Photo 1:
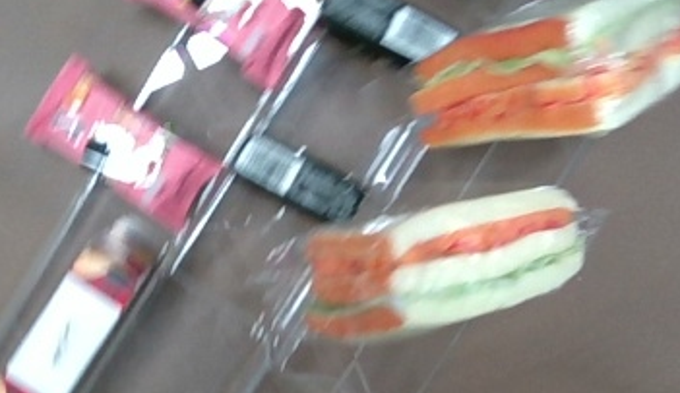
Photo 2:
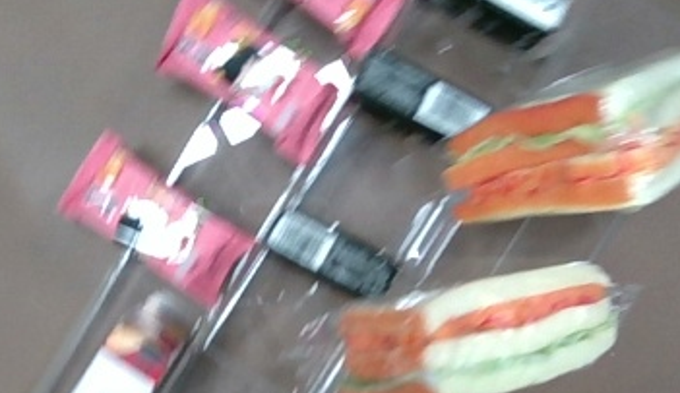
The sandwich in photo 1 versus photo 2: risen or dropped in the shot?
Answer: risen
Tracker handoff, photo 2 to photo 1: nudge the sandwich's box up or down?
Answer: up
